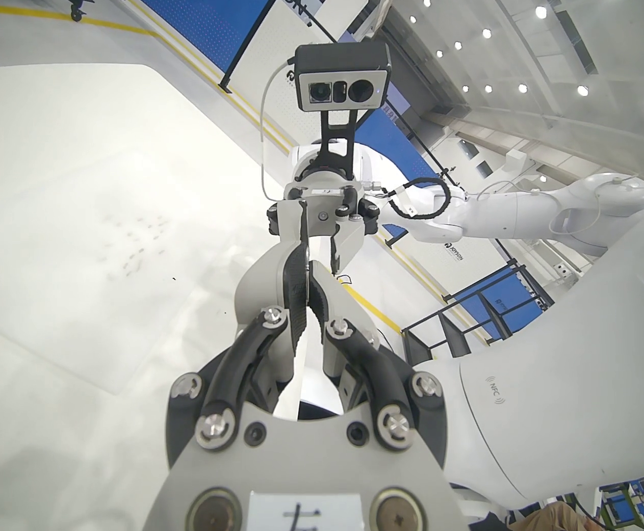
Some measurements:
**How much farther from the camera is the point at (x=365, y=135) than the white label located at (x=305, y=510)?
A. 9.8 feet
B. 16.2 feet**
A.

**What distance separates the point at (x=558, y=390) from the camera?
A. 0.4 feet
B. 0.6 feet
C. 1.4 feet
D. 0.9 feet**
D.

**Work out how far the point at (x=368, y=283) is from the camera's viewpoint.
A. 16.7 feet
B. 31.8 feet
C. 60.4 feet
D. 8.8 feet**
D.

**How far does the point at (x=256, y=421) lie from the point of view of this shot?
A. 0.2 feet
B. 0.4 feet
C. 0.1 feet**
A.

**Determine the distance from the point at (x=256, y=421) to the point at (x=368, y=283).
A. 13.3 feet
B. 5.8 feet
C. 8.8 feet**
C.

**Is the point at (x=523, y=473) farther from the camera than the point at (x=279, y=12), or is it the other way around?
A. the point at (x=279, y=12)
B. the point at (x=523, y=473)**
A.

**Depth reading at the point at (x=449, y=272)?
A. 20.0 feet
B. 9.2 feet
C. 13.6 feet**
C.

